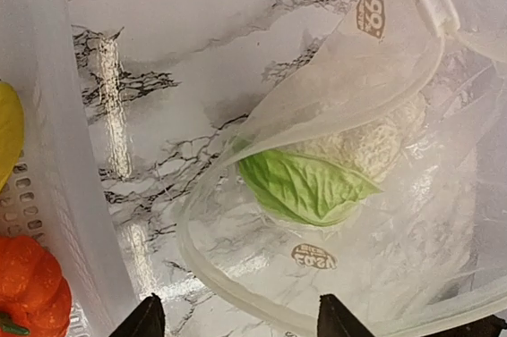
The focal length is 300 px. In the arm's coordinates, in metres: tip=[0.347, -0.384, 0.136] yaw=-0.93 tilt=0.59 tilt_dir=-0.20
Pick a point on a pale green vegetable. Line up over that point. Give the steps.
Pale green vegetable: at (313, 189)
Going straight down, the gripper lands at: (159, 220)
Gap right in the picture ≈ 0.047 m
Gap up in the picture ≈ 0.035 m
Picture right, in the arm's axes = (cos(yaw), sin(yaw)) = (cos(-0.93), sin(-0.93)) = (0.598, -0.802)
Picture up, in the arm's axes = (-sin(yaw), cos(yaw)) = (0.802, 0.598)
Move = gap right × picture right + gap up × picture up = 0.047 × (0.598, -0.802) + 0.035 × (0.802, 0.598) = (0.056, -0.017) m
New position = tip + move = (0.347, -0.384) + (0.056, -0.017) = (0.403, -0.401) m
Distance to move = √(0.056² + (-0.017)²) = 0.059 m
Lined up already (within 0.02 m)? 0.059 ≥ 0.02, so no
